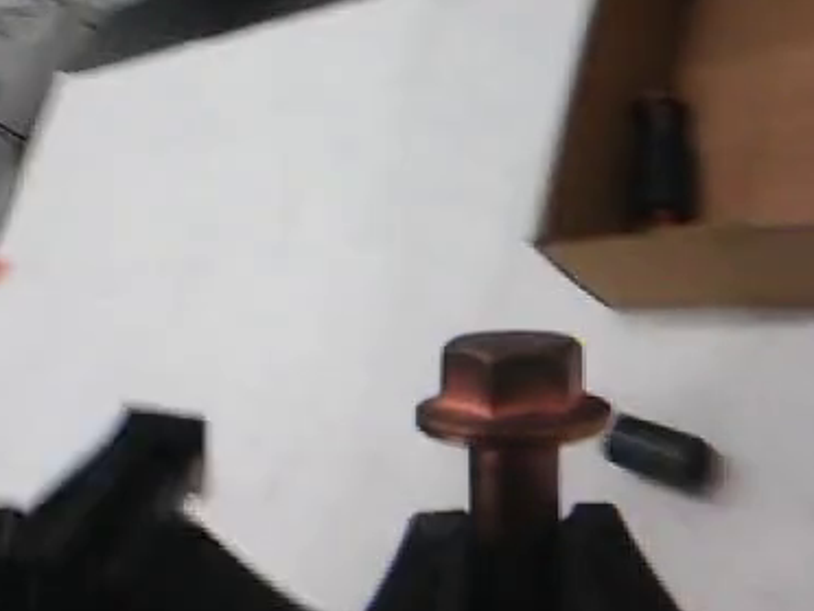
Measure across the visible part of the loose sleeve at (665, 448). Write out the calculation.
Real size ≈ 1.9 cm
Endpoints: (652, 483), (673, 427)
Size in the image = √((673 - 652)² + (483 - 427)²) = 60 px
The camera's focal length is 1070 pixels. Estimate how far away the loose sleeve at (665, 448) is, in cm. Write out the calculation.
Depth = focal length · real size / size in the image = 1070 · 1.9 / 60 = 33.9 cm
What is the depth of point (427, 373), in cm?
44.3
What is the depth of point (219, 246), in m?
0.577
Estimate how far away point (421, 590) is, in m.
0.097
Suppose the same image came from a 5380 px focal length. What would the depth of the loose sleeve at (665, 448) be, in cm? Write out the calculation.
Depth = focal length · real size / size in the image = 5380 · 1.9 / 60 = 170.4 cm
